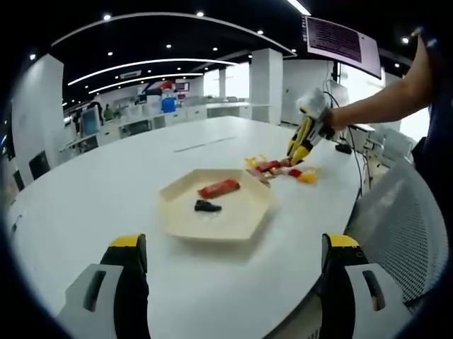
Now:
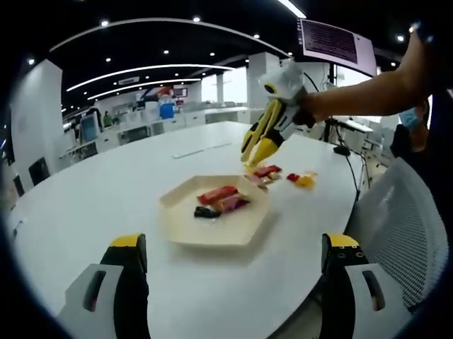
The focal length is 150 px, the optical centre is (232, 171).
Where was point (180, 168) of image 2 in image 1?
[181, 161]
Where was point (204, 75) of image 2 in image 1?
[206, 69]
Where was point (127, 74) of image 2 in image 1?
[129, 68]
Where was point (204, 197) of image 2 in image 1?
[205, 190]
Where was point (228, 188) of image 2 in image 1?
[230, 182]
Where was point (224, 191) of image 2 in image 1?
[225, 185]
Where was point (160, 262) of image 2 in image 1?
[159, 256]
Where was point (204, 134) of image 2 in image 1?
[206, 128]
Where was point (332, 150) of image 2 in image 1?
[334, 148]
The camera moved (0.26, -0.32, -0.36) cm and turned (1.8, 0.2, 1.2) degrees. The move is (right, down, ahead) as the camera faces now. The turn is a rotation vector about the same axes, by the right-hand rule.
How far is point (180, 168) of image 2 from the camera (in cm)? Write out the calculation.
Same point in image 1: (181, 161)
Lens distortion: small
With the camera's turn undone = (181, 161) rotated by (-1.8, -0.2, -1.2) degrees = (180, 167)
Disparity in y = 167 - 168 = -1 px, too small to triangulate
Estimated depth: about 47.9 cm
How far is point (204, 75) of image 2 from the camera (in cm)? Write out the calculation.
Same point in image 1: (206, 69)
Lens distortion: too large to triangulate
Estimated depth: about 564.5 cm
